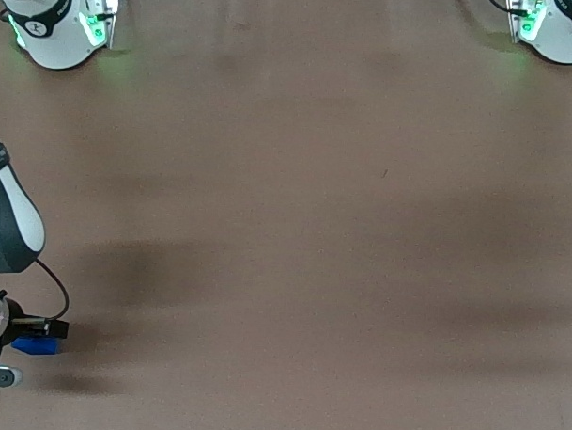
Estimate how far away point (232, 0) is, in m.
1.334
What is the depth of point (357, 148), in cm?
122.0
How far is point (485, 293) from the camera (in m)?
1.107
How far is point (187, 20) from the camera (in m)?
1.338
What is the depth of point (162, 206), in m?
1.186
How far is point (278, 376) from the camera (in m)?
1.063
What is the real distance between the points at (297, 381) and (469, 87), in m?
0.687
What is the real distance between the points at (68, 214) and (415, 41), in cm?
78.7
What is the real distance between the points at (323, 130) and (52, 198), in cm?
54.4
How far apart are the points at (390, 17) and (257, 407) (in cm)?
84.6
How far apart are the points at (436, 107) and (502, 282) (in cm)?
38.2
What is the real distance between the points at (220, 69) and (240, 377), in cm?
64.0
